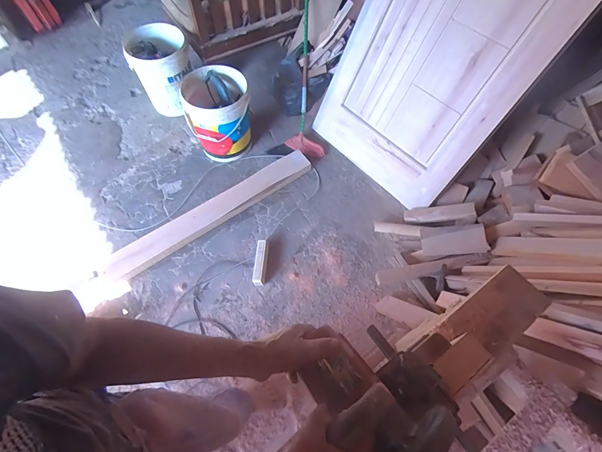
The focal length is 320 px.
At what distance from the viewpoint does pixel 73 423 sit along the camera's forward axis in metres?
0.375

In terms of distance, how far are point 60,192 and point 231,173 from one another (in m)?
0.810

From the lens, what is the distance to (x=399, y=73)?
144.6 centimetres

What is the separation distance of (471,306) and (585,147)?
3.423 ft

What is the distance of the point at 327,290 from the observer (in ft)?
4.570

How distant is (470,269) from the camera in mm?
1291

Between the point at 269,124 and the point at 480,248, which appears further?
the point at 269,124

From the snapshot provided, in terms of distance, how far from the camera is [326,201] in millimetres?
1618

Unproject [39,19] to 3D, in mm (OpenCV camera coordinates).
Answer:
(-1557, -1226, 1911)

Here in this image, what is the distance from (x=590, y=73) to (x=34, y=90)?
282.4 centimetres

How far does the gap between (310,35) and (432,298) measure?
1.495m

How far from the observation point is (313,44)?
1.777 meters

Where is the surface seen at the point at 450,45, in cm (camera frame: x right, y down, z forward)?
(60.2, -72.6, 128.4)

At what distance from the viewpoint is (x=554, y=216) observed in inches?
47.86

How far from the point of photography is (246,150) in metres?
1.703

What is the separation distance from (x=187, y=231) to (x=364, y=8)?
51.36 inches

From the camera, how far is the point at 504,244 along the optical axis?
4.298ft

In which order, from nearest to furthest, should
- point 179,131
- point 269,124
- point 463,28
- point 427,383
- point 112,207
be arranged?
1. point 427,383
2. point 463,28
3. point 112,207
4. point 179,131
5. point 269,124

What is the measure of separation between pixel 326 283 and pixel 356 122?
85.6 centimetres

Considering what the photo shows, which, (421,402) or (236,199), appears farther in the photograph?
(236,199)

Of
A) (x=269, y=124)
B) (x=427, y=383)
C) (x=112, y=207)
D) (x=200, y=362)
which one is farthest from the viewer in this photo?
(x=269, y=124)

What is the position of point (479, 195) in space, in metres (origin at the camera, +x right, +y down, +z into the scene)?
(0.841, -0.144, 1.503)

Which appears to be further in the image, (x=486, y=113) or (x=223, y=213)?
(x=223, y=213)
